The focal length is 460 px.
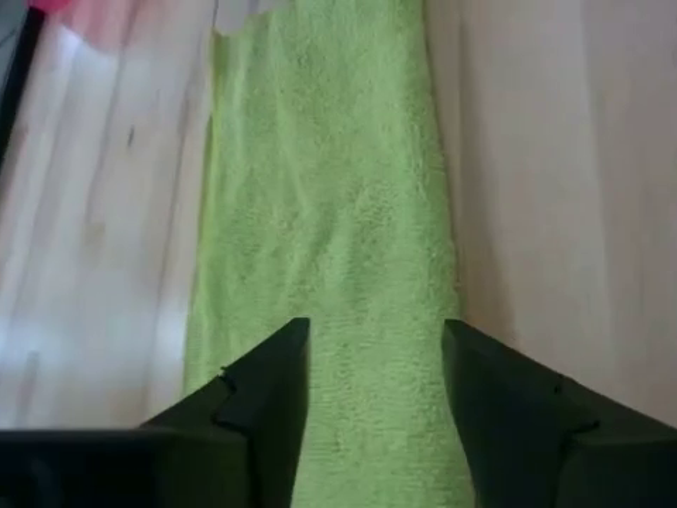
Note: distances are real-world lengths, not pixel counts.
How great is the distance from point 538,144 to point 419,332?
0.08m

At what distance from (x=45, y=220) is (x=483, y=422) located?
41.7 cm

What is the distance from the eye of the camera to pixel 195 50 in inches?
12.45

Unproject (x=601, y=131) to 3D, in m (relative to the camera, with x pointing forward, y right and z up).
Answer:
(0.153, 0.088, 0.041)

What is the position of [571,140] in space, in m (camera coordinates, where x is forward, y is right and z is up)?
(0.158, 0.081, 0.039)

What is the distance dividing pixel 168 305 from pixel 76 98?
27.4 centimetres

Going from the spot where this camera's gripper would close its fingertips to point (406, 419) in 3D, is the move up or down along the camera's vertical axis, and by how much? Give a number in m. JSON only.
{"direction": "down", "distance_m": 0.039}

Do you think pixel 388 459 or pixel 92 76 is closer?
pixel 388 459

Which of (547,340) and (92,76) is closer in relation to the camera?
(547,340)

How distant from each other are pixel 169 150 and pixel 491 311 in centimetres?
23.7

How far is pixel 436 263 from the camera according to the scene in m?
0.17

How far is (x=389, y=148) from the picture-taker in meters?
0.20

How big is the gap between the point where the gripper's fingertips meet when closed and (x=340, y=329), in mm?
82

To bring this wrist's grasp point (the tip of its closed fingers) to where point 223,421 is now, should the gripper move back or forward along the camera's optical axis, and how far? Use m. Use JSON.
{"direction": "back", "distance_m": 0.050}

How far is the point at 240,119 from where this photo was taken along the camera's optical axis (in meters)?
0.27

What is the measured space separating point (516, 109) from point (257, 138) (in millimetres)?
138

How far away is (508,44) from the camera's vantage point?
0.592 feet

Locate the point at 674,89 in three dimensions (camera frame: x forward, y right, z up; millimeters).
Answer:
(144, 106, 52)

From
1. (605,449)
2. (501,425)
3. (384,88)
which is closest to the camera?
(605,449)

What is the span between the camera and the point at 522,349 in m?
0.15

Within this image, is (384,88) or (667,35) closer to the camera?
(667,35)

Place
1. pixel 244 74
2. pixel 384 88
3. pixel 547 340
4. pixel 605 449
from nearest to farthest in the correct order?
pixel 605 449, pixel 547 340, pixel 384 88, pixel 244 74

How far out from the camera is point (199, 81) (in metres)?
0.30

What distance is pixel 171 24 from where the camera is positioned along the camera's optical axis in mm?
346

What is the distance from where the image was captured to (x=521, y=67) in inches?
6.89

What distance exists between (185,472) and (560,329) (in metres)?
0.14

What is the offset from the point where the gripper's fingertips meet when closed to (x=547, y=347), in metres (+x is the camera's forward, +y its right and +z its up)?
(0.036, 0.057, -0.010)
